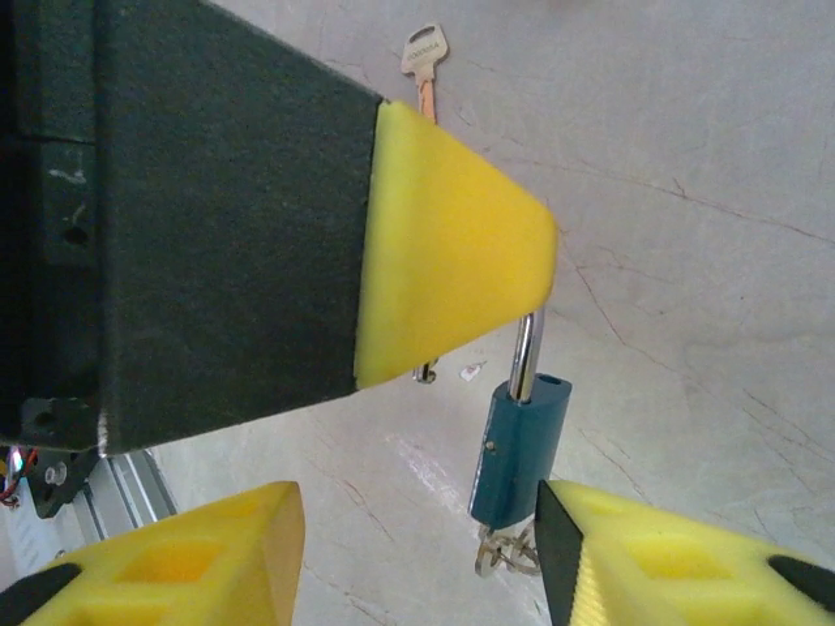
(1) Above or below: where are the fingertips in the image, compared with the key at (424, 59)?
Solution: Below.
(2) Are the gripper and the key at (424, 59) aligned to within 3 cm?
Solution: No.
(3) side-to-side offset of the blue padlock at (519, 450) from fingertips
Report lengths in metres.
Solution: 0.018 m right.
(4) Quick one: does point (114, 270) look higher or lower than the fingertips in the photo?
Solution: Higher.
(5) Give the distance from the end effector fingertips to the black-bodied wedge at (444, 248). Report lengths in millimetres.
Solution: 52 mm.
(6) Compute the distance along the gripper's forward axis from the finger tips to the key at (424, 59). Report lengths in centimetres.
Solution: 19.1 cm.
